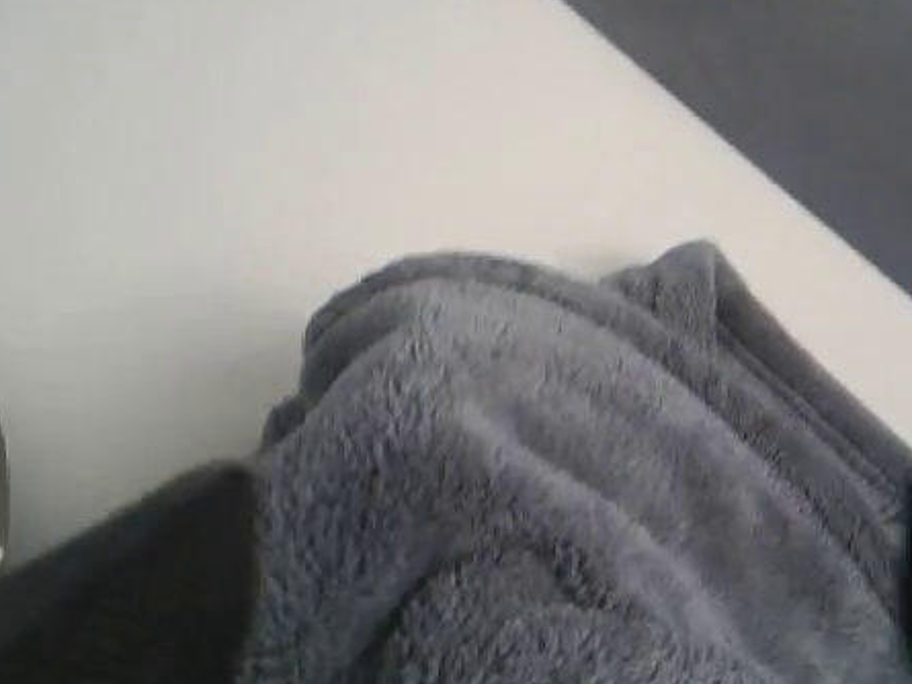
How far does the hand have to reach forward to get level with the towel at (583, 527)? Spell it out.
seven centimetres
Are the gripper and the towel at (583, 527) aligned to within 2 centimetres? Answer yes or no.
no
